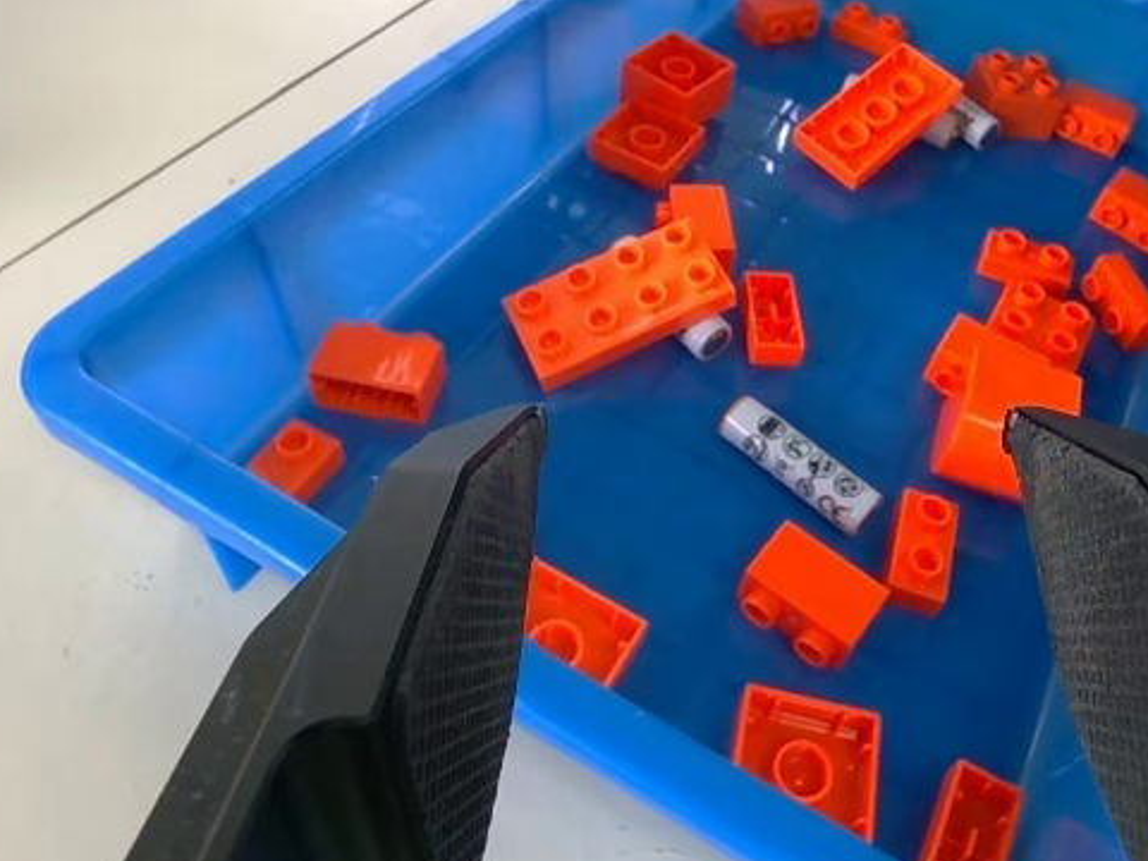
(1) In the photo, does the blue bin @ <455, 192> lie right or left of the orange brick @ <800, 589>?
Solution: Left
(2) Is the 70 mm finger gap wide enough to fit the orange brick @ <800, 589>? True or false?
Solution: True
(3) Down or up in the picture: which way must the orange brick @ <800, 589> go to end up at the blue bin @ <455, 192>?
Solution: Up
